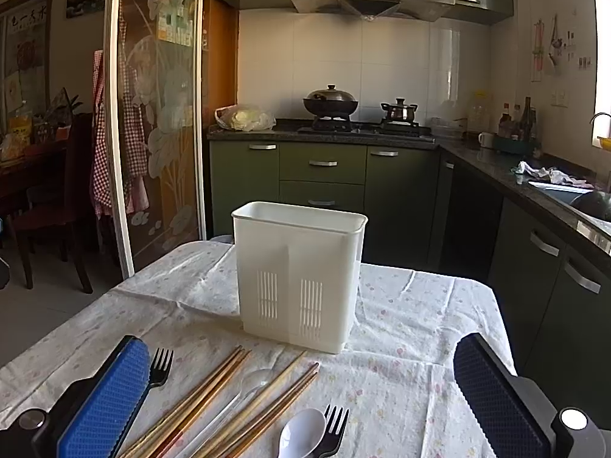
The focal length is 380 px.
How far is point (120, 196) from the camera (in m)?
1.230
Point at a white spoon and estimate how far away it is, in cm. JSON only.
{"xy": [300, 437], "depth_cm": 30.8}
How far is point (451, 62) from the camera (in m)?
2.139
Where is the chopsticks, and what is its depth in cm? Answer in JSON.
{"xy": [224, 435], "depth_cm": 30.5}
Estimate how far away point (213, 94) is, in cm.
203.1
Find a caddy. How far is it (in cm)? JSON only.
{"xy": [299, 275], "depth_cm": 40.1}
